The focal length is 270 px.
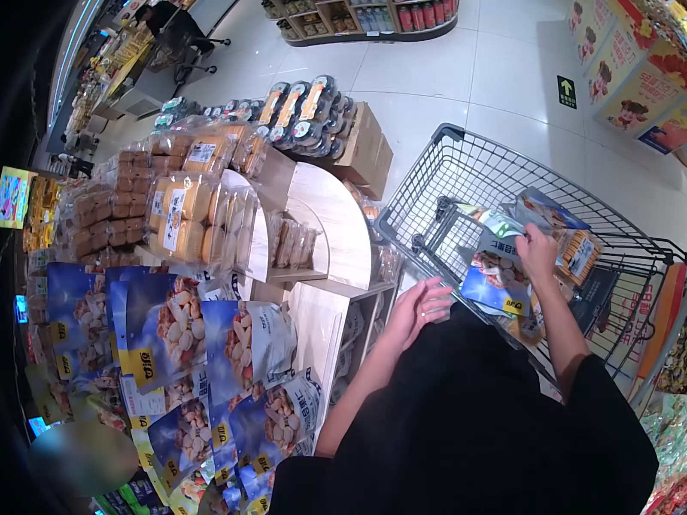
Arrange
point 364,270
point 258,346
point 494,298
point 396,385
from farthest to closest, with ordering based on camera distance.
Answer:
point 364,270
point 494,298
point 258,346
point 396,385

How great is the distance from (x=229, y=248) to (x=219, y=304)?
12.1cm

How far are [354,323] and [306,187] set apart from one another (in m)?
0.507

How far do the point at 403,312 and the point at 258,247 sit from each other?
362mm

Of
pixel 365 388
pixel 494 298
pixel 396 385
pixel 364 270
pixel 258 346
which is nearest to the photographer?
pixel 365 388

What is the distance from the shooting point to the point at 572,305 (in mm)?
546

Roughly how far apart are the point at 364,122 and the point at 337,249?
1.708ft

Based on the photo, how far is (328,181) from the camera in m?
0.896

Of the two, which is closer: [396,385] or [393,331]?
[393,331]

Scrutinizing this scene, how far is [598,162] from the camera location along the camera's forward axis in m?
0.867

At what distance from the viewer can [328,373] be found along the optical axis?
672 millimetres

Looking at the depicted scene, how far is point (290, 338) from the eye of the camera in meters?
0.672

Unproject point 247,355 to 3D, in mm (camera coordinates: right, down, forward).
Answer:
(-217, 213, 529)

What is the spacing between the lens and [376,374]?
404 millimetres

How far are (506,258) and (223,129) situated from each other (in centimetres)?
95.0

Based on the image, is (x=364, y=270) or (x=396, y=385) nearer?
(x=396, y=385)

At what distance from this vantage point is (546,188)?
1.706 ft

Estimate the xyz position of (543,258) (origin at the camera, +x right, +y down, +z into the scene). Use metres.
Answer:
(0.336, 0.001, 0.355)

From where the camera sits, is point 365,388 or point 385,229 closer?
point 365,388

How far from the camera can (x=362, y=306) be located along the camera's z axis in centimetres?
98.0

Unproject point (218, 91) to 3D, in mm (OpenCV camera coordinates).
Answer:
(-1083, -1337, 1675)

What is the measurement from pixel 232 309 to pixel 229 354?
0.311 feet

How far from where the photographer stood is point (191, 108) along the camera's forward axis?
0.977 metres
